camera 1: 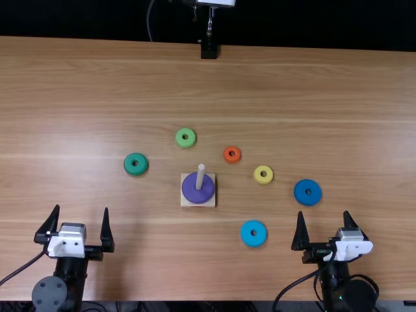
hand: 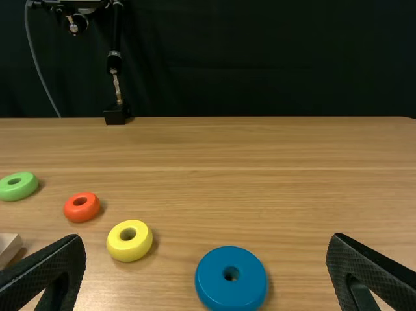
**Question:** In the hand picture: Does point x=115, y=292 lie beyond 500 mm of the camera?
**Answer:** no

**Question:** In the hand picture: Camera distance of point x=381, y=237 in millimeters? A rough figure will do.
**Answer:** about 289 mm

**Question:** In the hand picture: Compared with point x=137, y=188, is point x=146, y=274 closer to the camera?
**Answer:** yes

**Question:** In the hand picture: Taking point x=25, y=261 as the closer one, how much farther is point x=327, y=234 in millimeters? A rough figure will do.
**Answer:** about 224 mm

